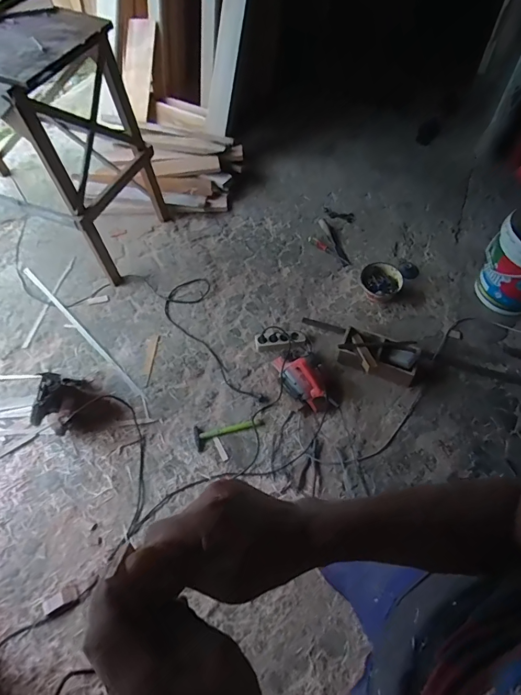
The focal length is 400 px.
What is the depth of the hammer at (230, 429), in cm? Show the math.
Edges: (197, 449), (263, 421)
Real size parallel to the image plane: about 26.0 cm
Apparent size = sqrt((263 - 197)^2 + (449 - 421)^2) = 72 px
Distance from the camera = focal length * real size / apparent size = 400 * 26.0 / 72 = 144.4 cm
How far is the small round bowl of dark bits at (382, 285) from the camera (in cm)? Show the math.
Edges: (360, 281), (404, 281)
Real size parallel to the image plane: about 19.8 cm
Apparent size = 404 - 360 = 44 px
Distance from the camera = focal length * real size / apparent size = 400 * 19.8 / 44 = 180.0 cm
